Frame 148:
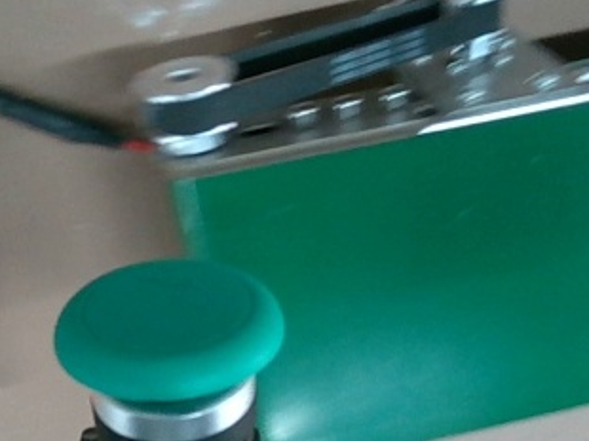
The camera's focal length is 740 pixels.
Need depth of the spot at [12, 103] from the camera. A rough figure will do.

262 mm

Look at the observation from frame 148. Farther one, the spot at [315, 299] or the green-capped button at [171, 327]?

the spot at [315, 299]

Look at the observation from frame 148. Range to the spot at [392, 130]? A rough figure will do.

230 mm

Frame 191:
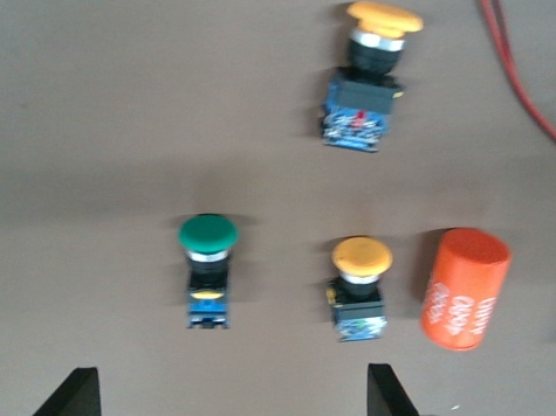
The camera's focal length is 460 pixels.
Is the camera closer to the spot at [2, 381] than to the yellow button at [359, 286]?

no

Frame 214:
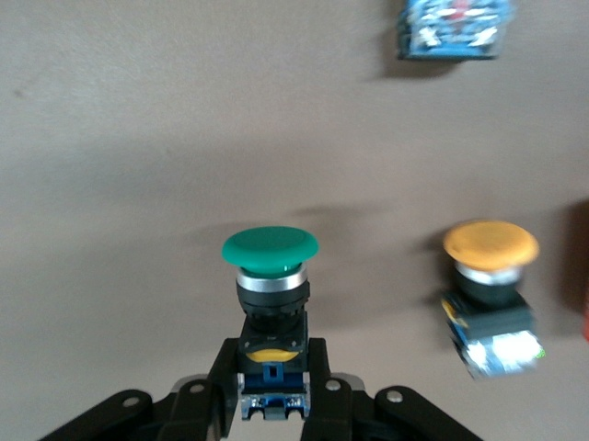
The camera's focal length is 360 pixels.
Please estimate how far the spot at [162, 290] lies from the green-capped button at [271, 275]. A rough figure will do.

101 mm

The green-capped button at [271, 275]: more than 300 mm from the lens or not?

no

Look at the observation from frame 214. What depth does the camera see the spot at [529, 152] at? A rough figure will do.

174 mm

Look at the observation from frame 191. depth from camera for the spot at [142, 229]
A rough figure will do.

317 mm

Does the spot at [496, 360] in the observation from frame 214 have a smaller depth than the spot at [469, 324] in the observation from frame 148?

yes

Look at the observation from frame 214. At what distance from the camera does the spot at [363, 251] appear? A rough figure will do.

196 mm

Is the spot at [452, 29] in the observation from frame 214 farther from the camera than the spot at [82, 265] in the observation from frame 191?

no

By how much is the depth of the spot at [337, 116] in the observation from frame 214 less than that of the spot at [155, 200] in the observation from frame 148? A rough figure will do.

131 mm

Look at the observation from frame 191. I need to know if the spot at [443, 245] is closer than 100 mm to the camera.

no

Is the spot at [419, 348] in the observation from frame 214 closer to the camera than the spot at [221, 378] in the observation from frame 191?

yes

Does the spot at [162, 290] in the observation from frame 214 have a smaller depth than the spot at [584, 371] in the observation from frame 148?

yes

